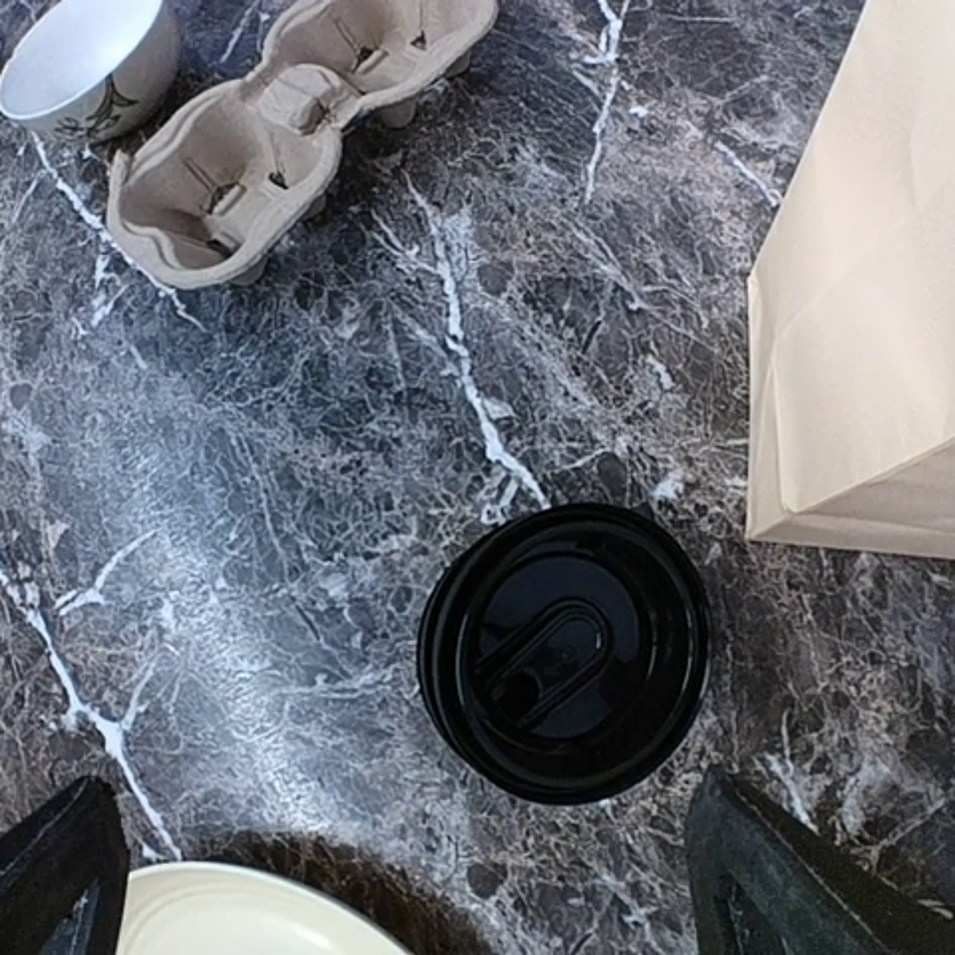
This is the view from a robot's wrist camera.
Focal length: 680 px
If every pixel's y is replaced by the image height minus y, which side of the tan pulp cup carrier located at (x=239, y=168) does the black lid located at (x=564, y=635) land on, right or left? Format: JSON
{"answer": "right"}
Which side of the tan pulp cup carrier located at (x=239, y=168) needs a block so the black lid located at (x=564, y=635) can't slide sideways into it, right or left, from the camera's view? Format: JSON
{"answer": "right"}
